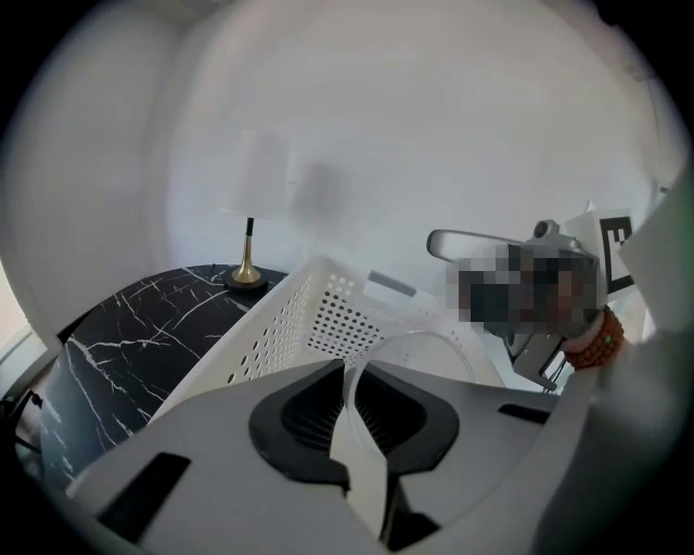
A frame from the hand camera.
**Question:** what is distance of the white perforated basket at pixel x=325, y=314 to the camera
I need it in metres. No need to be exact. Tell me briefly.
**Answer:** The white perforated basket at pixel x=325, y=314 sits 0.29 meters from the camera.

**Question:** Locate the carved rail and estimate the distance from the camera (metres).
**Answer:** I'd need a view that shows the carved rail, and this one doesn't.

